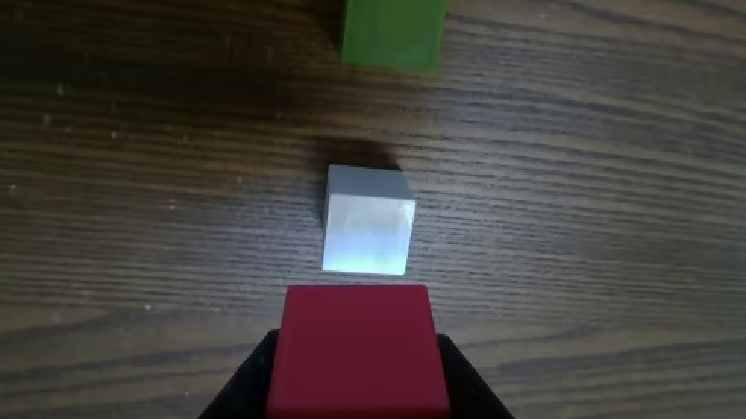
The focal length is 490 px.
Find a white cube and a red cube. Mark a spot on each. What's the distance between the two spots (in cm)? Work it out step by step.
White cube: pixel (370, 222), depth ≈ 14.7 cm
Red cube: pixel (358, 360), depth ≈ 7.6 cm
Difference across the image ≈ 1.6 cm
Depth difference = 14.7 − 7.6 = 7.1 cm
Total distance = √(difference across the image² + depth difference²) = √(1.6² + 7.1²) = 7.3 cm
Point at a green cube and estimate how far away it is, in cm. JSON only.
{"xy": [396, 11], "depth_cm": 12.5}
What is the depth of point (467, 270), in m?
0.184
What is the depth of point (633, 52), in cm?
16.1
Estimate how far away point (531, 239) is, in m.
0.182
